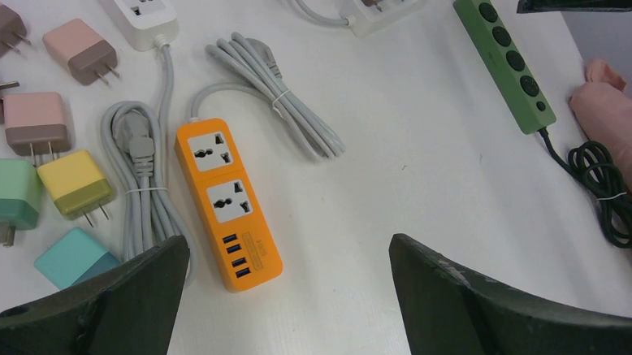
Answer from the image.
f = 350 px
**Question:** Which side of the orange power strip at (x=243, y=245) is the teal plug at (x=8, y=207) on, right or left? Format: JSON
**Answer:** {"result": "left"}

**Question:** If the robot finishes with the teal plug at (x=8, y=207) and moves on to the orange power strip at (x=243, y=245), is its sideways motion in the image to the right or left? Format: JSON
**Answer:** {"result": "right"}

